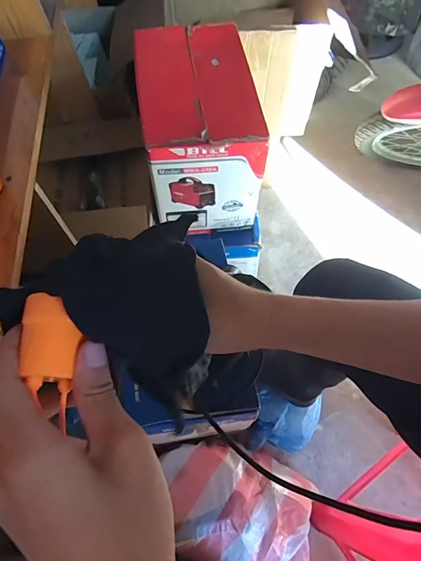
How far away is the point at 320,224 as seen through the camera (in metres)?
1.374

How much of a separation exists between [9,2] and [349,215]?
45.20 inches

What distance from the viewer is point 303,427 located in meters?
0.808

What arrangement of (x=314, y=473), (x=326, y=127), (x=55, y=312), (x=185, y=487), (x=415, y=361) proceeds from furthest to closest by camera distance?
(x=326, y=127) > (x=314, y=473) > (x=185, y=487) > (x=415, y=361) > (x=55, y=312)

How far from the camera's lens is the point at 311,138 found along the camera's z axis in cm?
142.3

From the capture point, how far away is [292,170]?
4.533ft

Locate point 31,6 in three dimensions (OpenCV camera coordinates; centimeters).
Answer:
(-32.6, -49.9, 64.3)

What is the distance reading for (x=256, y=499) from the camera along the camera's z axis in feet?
2.204

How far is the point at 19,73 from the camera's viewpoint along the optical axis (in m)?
0.634

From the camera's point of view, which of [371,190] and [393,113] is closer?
[393,113]

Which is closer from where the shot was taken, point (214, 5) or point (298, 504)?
point (298, 504)

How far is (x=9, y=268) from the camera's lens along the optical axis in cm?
43.9

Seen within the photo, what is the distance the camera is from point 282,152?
138.2 centimetres

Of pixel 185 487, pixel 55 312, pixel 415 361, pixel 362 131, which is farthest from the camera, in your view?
pixel 362 131

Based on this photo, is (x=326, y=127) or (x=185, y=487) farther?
(x=326, y=127)

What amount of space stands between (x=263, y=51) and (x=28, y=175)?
0.697 m

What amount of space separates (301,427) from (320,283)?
50.6 cm

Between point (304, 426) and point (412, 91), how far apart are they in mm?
823

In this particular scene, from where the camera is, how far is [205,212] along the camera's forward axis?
31.99 inches

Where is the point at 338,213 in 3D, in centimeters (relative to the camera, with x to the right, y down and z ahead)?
(48.5, -25.6, 134.2)

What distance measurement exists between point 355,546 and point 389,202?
1.275 meters

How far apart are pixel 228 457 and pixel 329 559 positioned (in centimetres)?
38.4

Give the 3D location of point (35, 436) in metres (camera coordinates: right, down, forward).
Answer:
(-0.078, 0.070, 0.158)
